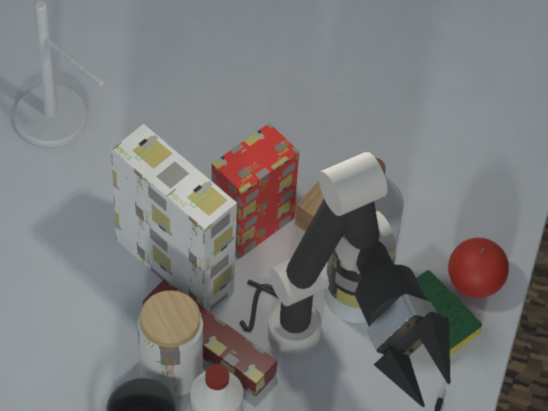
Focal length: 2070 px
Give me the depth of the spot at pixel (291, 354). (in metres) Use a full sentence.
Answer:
The camera sees the spot at pixel (291, 354) at a depth of 2.75 m.
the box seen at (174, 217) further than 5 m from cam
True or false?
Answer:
False
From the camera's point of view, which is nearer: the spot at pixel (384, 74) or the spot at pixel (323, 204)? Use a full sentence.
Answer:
Between the spot at pixel (384, 74) and the spot at pixel (323, 204), the one closer to the camera is the spot at pixel (323, 204).
